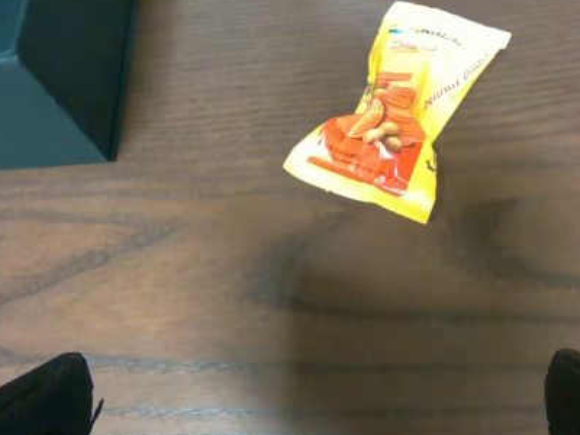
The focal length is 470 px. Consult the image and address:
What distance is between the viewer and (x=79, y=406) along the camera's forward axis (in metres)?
0.095

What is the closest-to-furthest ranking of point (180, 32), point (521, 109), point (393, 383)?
point (393, 383) < point (521, 109) < point (180, 32)

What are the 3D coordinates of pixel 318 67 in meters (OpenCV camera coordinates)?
(0.016, -0.081, 0.254)

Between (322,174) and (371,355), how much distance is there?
0.079 meters

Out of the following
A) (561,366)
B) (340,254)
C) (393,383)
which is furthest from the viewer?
(340,254)

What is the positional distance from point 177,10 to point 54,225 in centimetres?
14.3

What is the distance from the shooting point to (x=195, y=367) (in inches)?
7.83

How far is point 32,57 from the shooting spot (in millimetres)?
174

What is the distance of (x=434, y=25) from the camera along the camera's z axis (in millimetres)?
232

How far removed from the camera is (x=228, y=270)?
0.702 ft

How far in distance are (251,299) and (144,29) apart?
6.82 inches

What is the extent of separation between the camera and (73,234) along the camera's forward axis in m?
0.228

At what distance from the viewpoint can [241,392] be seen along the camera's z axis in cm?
19.3

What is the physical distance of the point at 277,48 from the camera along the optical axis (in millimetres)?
262

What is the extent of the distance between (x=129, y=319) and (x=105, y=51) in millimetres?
134

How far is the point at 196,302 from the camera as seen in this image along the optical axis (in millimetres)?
210

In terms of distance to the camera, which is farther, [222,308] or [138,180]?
[138,180]

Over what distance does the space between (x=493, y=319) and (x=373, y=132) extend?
3.70 inches

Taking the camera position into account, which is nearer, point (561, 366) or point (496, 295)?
point (561, 366)

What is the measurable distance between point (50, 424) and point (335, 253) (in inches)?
5.65

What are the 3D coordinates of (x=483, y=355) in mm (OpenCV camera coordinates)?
(80, 57, 190)

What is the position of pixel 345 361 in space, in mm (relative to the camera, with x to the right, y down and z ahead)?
(23, 60, 194)
